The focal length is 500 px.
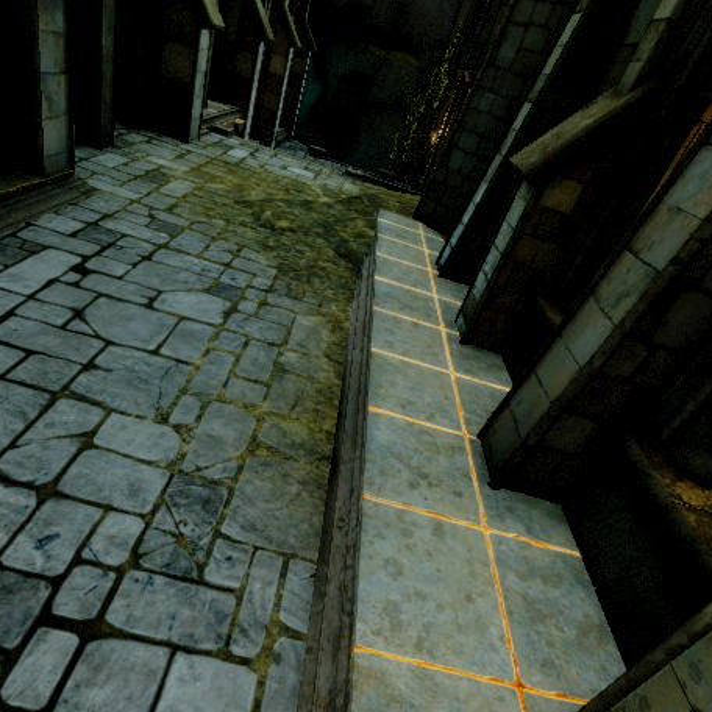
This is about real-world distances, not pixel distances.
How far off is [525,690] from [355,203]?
10.5m

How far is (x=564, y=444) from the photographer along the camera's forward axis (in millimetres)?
3813

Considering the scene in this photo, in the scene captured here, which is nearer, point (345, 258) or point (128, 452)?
point (128, 452)

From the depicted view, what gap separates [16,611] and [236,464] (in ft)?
5.46

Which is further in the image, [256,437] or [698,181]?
[256,437]

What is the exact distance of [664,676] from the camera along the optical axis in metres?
2.06

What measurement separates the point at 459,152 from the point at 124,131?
23.9 ft

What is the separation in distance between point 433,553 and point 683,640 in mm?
1475

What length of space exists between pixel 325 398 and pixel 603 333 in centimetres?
249

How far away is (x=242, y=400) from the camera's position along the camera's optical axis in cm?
447

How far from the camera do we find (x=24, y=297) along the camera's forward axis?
480cm

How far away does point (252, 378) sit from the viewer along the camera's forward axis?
15.8 feet

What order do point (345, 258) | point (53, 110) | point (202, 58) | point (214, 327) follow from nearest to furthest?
point (214, 327)
point (53, 110)
point (345, 258)
point (202, 58)

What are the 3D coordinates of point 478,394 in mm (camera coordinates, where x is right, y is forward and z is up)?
(1286, 5311, -423)

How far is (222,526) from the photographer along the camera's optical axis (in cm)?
323

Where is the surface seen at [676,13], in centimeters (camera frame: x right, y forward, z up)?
(282, 482, 299)

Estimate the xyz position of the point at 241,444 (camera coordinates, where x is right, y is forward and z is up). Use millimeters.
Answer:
(-935, 3972, -726)

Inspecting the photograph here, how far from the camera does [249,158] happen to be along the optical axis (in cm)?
1284

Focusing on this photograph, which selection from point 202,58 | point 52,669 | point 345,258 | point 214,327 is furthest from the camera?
point 202,58

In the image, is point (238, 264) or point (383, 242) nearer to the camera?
point (238, 264)

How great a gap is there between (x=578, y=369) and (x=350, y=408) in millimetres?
2037

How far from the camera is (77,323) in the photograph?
15.4ft

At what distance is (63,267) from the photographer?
5.51m
